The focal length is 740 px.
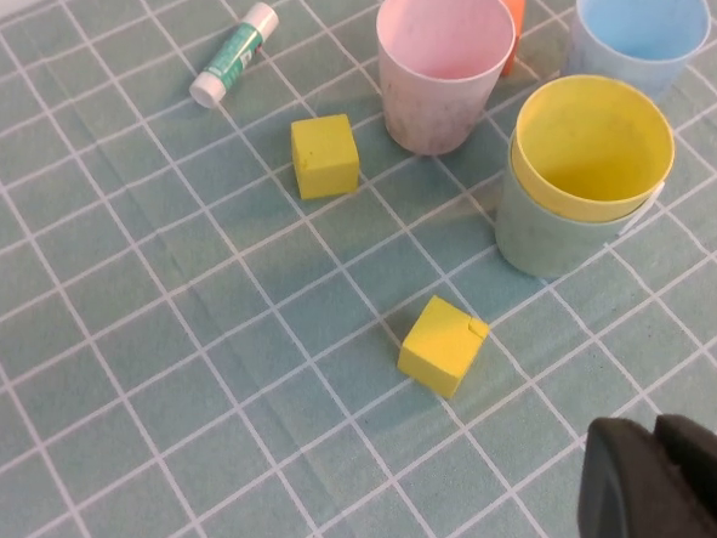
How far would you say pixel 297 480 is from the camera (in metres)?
0.385

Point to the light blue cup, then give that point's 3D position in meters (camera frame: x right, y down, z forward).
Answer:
(641, 27), at (0.175, -0.150, 0.463)

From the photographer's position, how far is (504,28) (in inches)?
16.51

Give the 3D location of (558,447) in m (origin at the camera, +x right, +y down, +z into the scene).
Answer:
(0.108, 0.096, 0.397)

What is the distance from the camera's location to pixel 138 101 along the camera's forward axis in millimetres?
489

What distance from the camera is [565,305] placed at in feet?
1.423

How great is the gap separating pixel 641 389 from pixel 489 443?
9.3 cm

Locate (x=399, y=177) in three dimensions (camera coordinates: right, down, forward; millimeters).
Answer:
(26, -58, 469)

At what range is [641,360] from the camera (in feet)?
1.380

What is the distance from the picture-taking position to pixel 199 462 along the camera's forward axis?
387mm

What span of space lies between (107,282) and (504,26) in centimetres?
26.9

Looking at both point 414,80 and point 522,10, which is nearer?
point 414,80

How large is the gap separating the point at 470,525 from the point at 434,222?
17.8cm

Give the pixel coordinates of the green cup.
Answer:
(550,234)

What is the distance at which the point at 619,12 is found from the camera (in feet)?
1.514

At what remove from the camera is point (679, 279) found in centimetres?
44.5

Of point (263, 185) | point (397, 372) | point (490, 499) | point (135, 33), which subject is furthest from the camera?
point (135, 33)

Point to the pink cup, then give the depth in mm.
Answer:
(445, 61), 468 mm

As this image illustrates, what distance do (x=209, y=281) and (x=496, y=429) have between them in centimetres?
18.4

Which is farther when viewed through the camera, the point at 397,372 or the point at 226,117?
the point at 226,117

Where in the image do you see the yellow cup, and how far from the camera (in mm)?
[592,145], 416 mm
